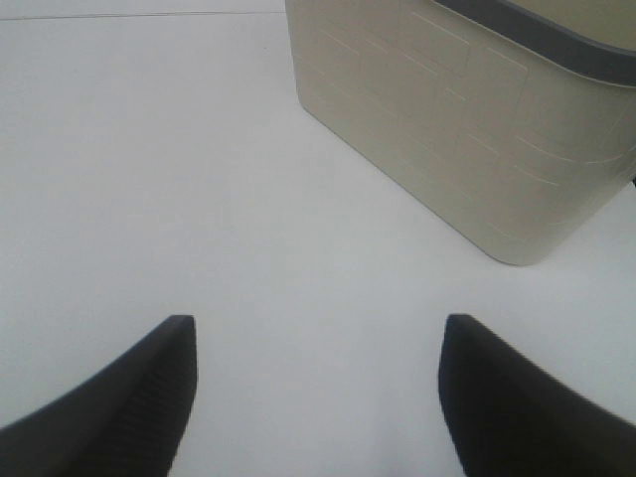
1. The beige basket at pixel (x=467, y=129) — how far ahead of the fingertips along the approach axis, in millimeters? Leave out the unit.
252
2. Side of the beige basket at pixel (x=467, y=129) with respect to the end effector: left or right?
right
